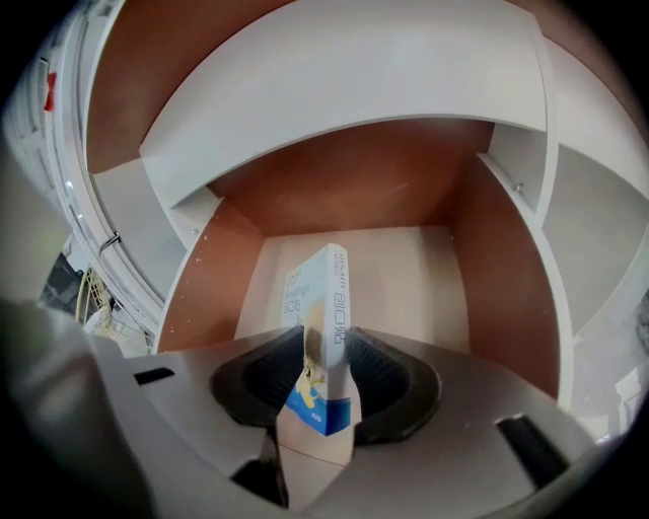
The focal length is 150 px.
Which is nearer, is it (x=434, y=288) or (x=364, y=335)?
(x=364, y=335)

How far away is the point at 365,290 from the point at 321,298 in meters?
0.068

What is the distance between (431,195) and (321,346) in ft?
0.557

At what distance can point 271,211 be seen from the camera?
18.7 centimetres

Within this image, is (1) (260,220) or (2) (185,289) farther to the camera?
(1) (260,220)

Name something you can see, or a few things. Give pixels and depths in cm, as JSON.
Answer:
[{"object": "small box", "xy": [325, 305], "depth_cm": 10.2}]

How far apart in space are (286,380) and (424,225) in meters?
0.205

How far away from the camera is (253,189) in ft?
0.507

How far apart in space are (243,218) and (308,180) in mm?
113

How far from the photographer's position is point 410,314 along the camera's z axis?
0.132 m

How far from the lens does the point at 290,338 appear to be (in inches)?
3.37

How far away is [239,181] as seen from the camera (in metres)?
0.147

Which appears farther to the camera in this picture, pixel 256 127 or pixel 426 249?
pixel 426 249

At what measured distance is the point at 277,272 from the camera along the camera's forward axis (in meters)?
0.202

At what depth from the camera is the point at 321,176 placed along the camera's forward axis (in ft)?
0.450

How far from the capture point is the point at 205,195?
152mm

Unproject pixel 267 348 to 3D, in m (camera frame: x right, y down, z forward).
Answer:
(-0.029, 0.045, 0.067)

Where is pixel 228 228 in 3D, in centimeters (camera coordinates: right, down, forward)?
(-12.3, -3.7, 17.4)
